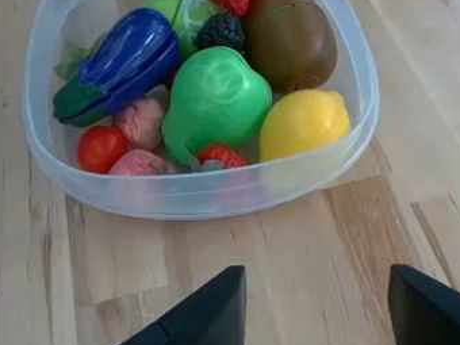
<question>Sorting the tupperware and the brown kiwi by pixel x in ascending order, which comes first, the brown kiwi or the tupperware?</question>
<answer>the tupperware</answer>
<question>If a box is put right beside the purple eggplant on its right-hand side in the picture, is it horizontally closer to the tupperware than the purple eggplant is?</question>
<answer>yes</answer>
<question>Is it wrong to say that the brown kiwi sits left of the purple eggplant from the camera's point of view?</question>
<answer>yes</answer>
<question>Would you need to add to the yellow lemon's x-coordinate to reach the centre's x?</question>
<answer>no</answer>
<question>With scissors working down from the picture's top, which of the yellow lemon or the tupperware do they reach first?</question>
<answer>the yellow lemon</answer>
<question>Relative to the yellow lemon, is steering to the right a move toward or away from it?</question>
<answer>toward</answer>
